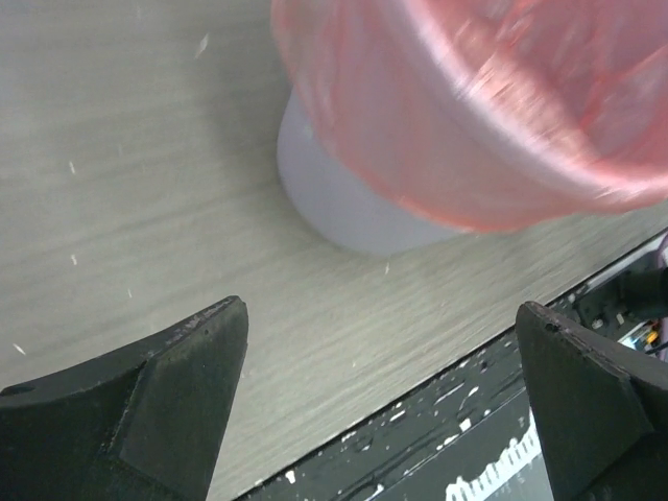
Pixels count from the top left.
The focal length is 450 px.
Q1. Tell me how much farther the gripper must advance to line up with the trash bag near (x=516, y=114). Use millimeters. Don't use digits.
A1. seventy-five millimetres

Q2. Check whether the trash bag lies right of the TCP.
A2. yes

